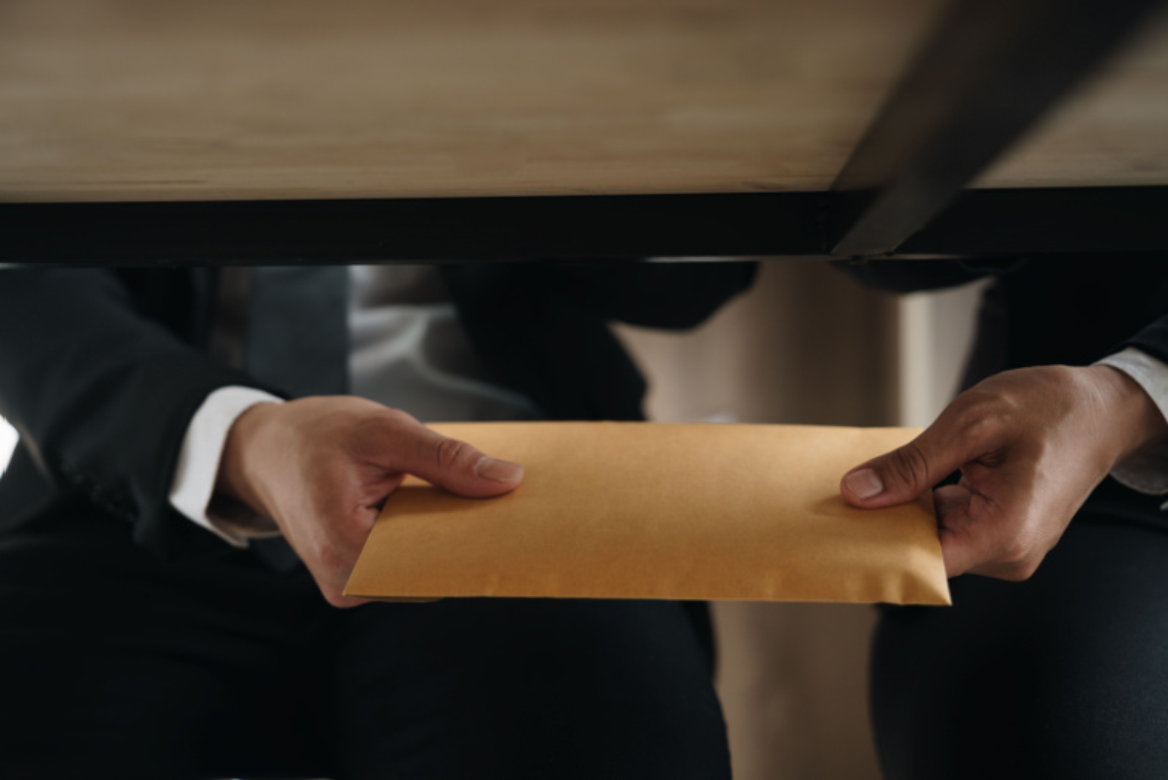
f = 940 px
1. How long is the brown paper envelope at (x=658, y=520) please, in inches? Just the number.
9.4
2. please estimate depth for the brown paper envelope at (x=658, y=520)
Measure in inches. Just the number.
16.1
